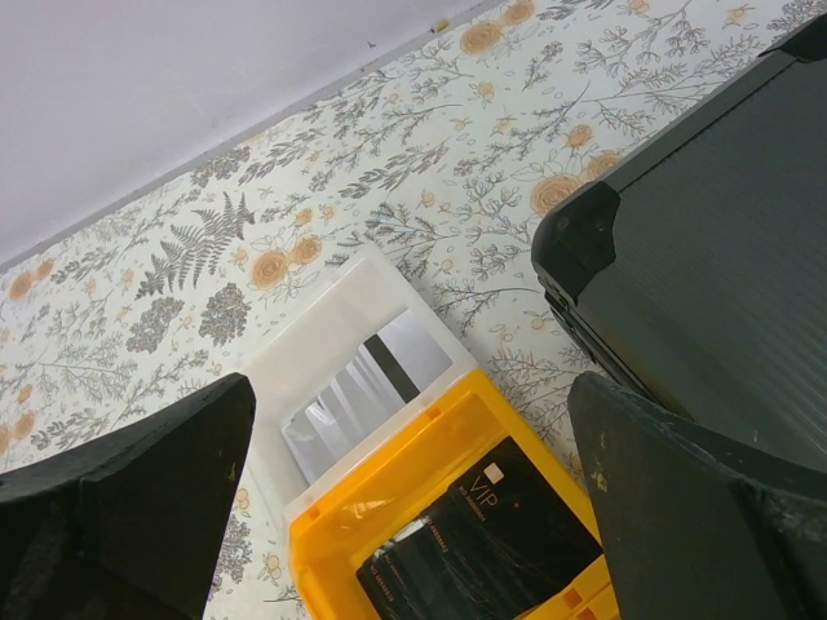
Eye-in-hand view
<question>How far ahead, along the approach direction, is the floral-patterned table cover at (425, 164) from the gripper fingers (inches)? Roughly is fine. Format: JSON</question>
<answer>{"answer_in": 13}</answer>
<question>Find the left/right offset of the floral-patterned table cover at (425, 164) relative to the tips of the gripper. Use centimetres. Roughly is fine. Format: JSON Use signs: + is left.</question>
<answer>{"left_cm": -1}</answer>
